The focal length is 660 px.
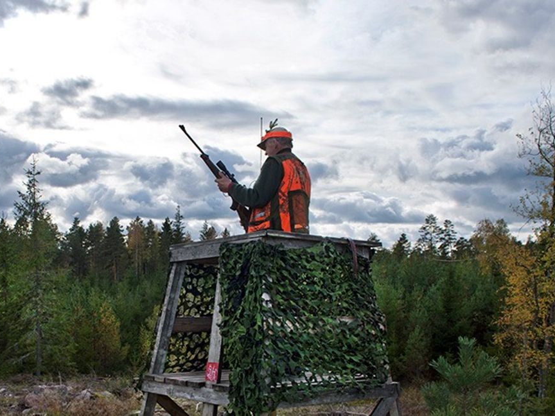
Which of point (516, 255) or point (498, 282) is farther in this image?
point (498, 282)

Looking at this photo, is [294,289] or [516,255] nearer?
[294,289]

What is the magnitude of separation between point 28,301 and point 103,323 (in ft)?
14.4

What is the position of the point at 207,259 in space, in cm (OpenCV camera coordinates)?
(-80, 59, 758)

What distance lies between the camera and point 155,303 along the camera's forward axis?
3506 cm

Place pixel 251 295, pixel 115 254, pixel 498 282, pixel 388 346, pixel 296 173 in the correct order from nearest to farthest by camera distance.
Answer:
pixel 251 295, pixel 296 173, pixel 388 346, pixel 498 282, pixel 115 254

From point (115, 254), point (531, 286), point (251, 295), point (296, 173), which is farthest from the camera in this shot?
point (115, 254)

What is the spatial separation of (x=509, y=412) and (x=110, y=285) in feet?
154

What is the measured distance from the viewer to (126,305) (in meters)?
35.2

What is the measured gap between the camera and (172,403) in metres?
7.78

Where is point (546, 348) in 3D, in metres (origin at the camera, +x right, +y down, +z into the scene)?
(8.26, 4.31, 20.36)

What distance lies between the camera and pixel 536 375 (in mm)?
22251

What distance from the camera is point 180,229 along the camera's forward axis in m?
58.4

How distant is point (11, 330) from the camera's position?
25205 millimetres

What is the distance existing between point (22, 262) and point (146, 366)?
60.7 ft

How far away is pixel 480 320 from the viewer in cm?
2943

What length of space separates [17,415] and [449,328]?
2028 cm

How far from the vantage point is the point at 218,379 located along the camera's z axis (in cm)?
646

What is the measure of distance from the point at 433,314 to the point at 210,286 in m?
21.2

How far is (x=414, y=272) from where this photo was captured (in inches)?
1331

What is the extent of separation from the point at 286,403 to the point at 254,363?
19.3 inches

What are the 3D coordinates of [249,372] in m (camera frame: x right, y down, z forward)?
(-0.25, 1.45, 5.80)
